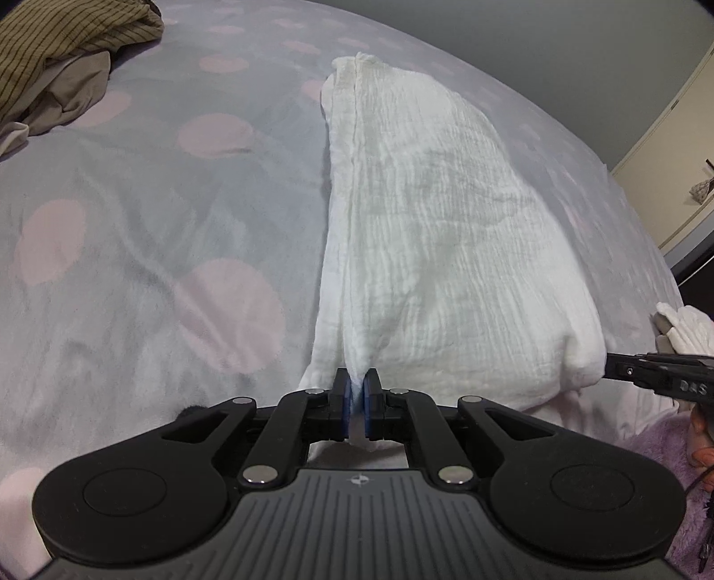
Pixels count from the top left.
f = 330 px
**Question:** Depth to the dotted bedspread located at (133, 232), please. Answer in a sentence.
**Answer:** The depth of the dotted bedspread located at (133, 232) is 17.3 cm.

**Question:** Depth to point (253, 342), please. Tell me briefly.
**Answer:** The depth of point (253, 342) is 17.3 cm.

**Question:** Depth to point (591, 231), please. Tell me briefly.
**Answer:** The depth of point (591, 231) is 45.5 cm.

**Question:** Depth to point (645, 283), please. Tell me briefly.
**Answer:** The depth of point (645, 283) is 48.7 cm.

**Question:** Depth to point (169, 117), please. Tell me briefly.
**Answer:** The depth of point (169, 117) is 23.7 cm.

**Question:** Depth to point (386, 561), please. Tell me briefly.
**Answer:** The depth of point (386, 561) is 3.7 cm.

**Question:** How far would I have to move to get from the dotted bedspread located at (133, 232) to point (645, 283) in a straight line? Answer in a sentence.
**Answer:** In the real scene, the dotted bedspread located at (133, 232) and point (645, 283) are separated by 78.4 cm, point to point.

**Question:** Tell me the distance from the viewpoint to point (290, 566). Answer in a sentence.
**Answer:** As far as I can tell, point (290, 566) is 3.6 cm from the camera.

